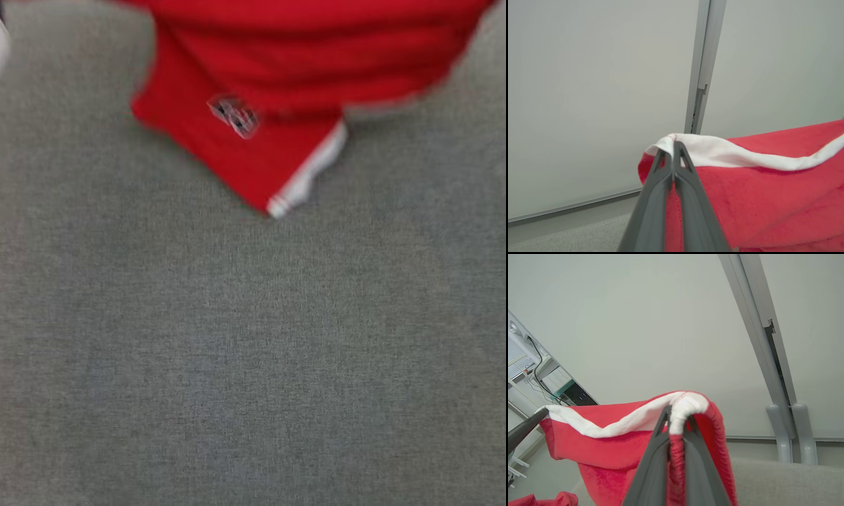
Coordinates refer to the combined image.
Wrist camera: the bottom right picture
Compute the depth of the spot at pixel (x=746, y=438) in camera coordinates.
1. 43.5 cm 2. 67.5 cm 3. 104.9 cm
=> 2
Camera-to-spot at pixel (x=709, y=308) range?
1. 43.2 cm 2. 26.6 cm 3. 16.3 cm 4. 10.0 cm
=> 1
How far back from the lens is the spot at pixel (x=596, y=363)?
1. 80.4 cm 2. 53.6 cm
=> 1
Is it the case that the spot at pixel (x=764, y=328) lies farther from the camera than the spot at pixel (x=697, y=372)?
1. Yes 2. No
=> 2
Let me know the depth of the spot at pixel (x=542, y=478).
1. 108.7 cm 2. 152.8 cm
=> 2
Find the distance between the spot at pixel (x=811, y=380) and the spot at pixel (x=542, y=478).
1. 216.7 cm 2. 332.0 cm 3. 778.8 cm 4. 508.5 cm
=> 1
